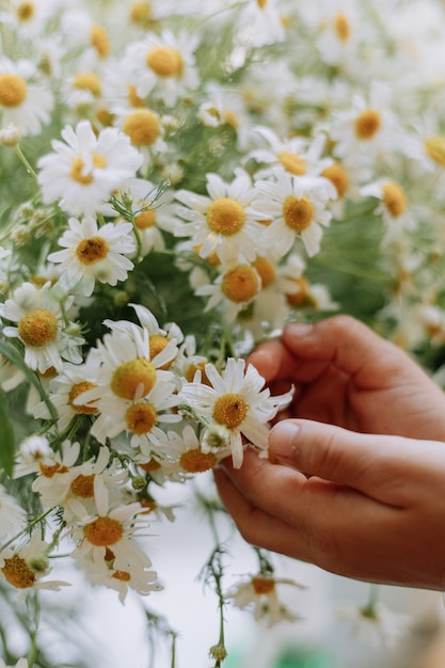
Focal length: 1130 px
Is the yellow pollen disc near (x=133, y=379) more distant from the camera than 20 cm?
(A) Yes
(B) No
A
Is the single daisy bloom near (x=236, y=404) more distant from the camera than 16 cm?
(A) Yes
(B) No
A
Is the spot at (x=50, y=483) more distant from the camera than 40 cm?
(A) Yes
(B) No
B
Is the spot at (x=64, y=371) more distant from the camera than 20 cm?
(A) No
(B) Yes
B
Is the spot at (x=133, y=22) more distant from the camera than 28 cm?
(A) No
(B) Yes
B
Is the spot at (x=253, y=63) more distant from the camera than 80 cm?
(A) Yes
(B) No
B
